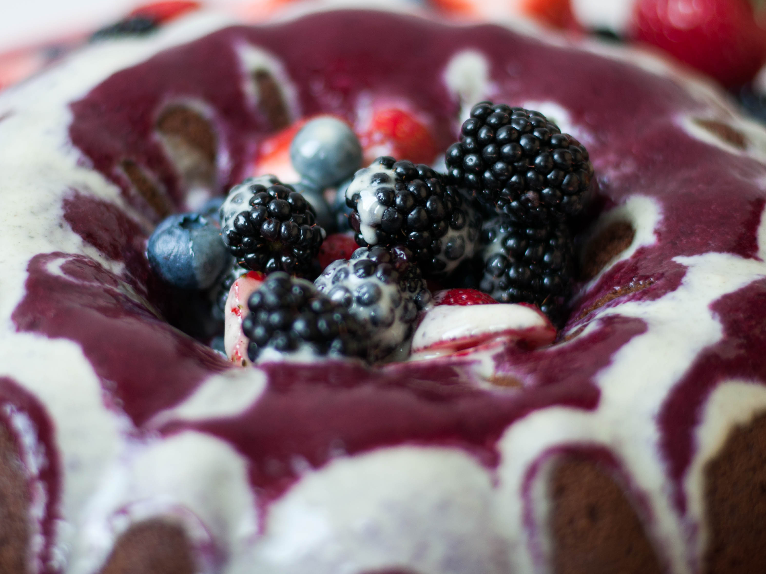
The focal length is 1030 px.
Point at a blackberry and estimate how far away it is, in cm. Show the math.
Position in the image: (520, 164)
Edge pixels: (462, 135), (588, 197)
Apparent span = √((588 - 462)² + (197 - 135)²) = 140 px
Actual span ≈ 2.0 cm
Depth = focal length × actual span / apparent span = 1030 × 2.0 / 140 = 14.7 cm
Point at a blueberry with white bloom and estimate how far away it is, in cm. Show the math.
Position in the image: (188, 251)
Edge pixels: (148, 240), (231, 263)
Apparent span = √((231 - 148)² + (263 - 240)²) = 86 px
Actual span ≈ 1.3 cm
Depth = focal length × actual span / apparent span = 1030 × 1.3 / 86 = 15.6 cm
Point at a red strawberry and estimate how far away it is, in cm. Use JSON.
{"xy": [710, 17], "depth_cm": 24.2}
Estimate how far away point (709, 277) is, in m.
0.145
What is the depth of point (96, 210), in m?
0.157
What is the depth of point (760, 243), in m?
0.151
